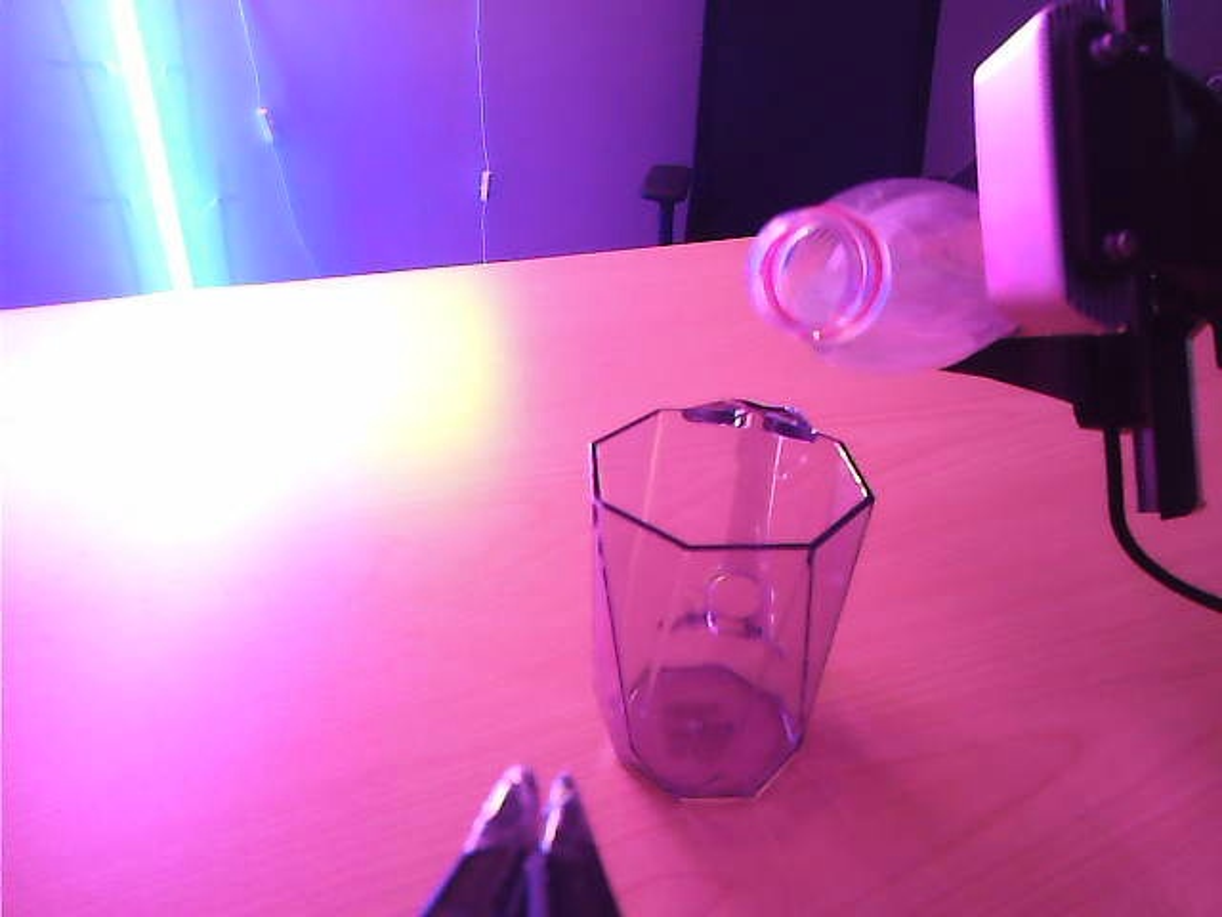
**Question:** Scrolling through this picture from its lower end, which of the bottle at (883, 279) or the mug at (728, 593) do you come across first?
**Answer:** the mug

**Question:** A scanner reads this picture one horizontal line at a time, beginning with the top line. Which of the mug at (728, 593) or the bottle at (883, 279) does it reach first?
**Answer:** the bottle

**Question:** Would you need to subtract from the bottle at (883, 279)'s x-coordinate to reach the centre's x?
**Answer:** yes

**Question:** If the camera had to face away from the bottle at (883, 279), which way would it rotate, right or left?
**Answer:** left

